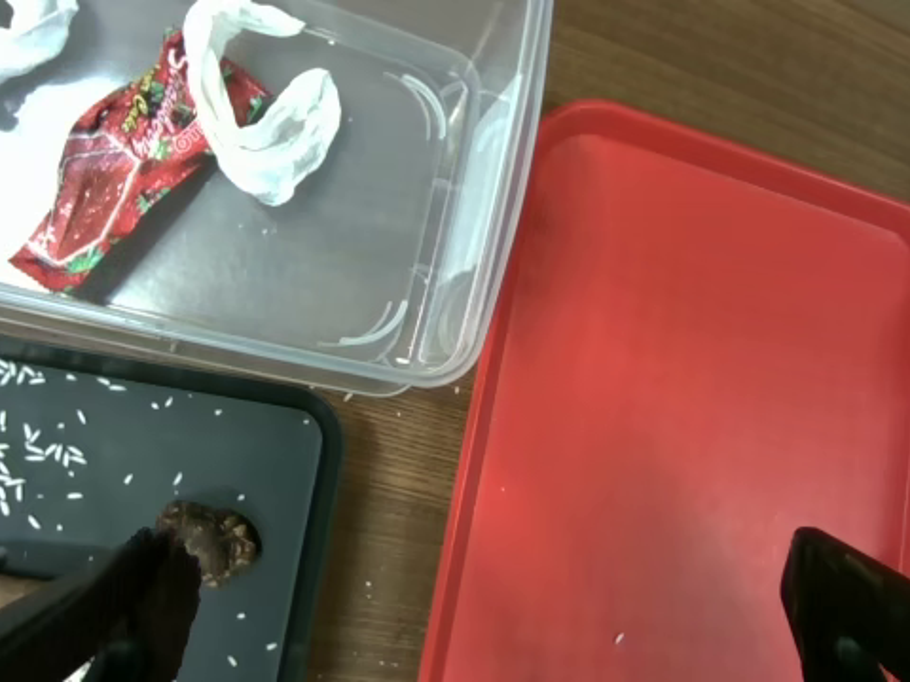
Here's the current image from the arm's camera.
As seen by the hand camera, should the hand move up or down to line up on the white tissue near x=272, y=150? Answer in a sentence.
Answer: Seen from the hand camera, aiming at the white tissue near x=272, y=150 calls for a shift up.
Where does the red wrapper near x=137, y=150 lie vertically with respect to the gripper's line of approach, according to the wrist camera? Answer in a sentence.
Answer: The up/down offset of the red wrapper near x=137, y=150 from the tool axis, in the gripper frame, is 29 millimeters up.
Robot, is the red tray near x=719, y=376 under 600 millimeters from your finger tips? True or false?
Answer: True
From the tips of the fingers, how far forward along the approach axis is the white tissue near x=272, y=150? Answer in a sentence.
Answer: The forward distance from the fingertips along the approach axis to the white tissue near x=272, y=150 is 218 millimeters.
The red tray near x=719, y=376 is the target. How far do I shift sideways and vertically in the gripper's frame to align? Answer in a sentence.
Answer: To line the gripper up with the red tray near x=719, y=376 in its own frame, it should move 132 millimeters right and 101 millimeters down.
